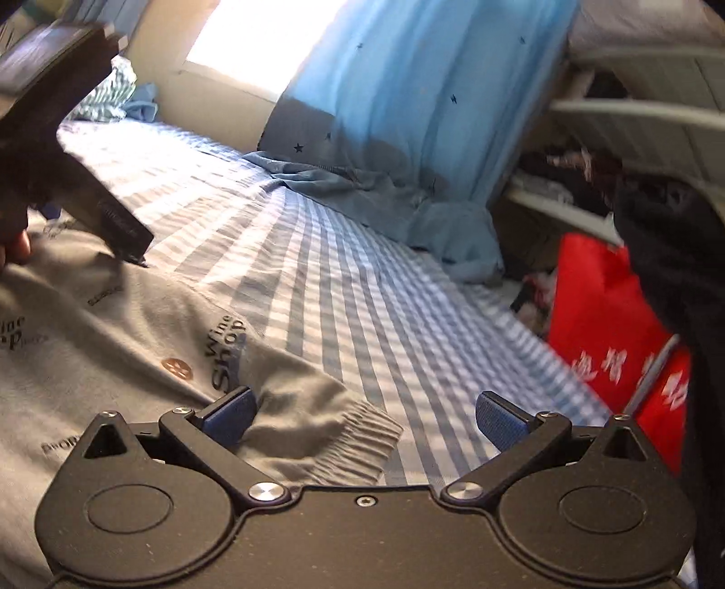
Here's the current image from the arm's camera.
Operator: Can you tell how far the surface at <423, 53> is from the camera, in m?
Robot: 1.070 m.
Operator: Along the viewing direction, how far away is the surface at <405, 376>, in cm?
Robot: 27.9 cm.
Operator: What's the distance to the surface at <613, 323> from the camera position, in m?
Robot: 0.403 m.
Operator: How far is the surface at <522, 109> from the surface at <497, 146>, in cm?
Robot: 20.2 cm.
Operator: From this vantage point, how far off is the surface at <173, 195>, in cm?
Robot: 38.7 cm.
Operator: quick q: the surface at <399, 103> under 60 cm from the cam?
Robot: No.
